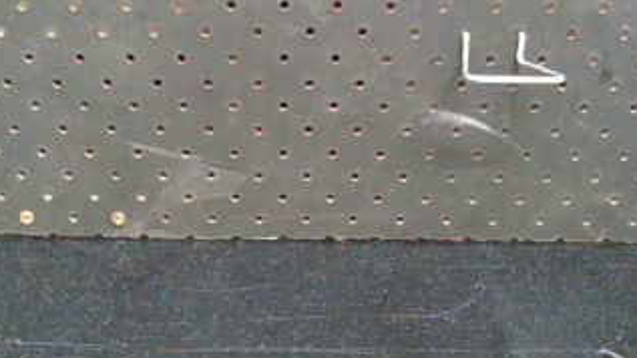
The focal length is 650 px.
What depth does the camera see the spot at column 483, row 204 at? Use inches.
Answer: ~14.4 inches
Range to the spot at column 451, row 123? Use inches.
Answer: ~13.6 inches
Estimate how far from the lens the spot at column 19, row 228 is. Use inches.
Answer: ~14.1 inches
What is the distance between the camera and the spot at column 19, row 79? Use inches.
Answer: ~12.7 inches
Guess how far the spot at column 21, row 103 is from the lens. Use inches.
Answer: ~12.9 inches
From the camera, how far is the spot at column 595, row 334? Use inches.
Answer: ~12.6 inches
What's the depth of the spot at column 29, row 348 in this frame? Use inches.
Answer: ~11.5 inches
